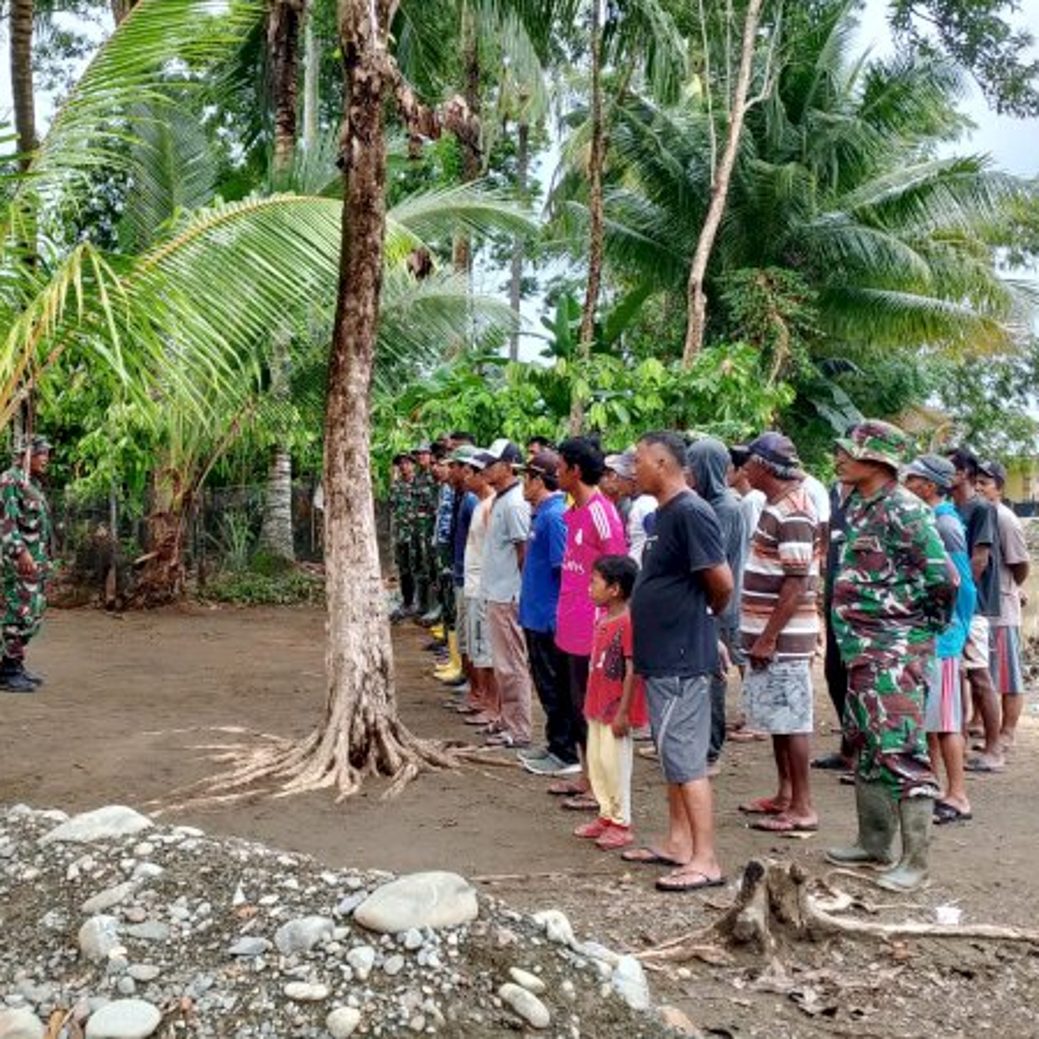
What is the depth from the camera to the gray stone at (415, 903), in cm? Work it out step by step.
Edge pixels: (353, 910), (478, 896)
True span across the view: about 35.0 cm
Span in pixels = sqrt((478 - 353)^2 + (910 - 896)^2) = 126 px
Focal length: about 1300 px
Depth = focal length * true span / span in pixels = 1300 * 35.0 / 126 = 361.1 cm
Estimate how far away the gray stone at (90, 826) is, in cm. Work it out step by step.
Edge pixels: (42, 838), (152, 821)
True span across the view: about 38.0 cm
Span in pixels = sqrt((152 - 42)^2 + (838 - 821)^2) = 111 px
Depth = focal length * true span / span in pixels = 1300 * 38.0 / 111 = 445.0 cm
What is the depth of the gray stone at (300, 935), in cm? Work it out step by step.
Edge pixels: (273, 939), (334, 928)
True span across the view: about 17.2 cm
Span in pixels = sqrt((334 - 273)^2 + (939 - 928)^2) = 62 px
Depth = focal length * true span / span in pixels = 1300 * 17.2 / 62 = 360.6 cm
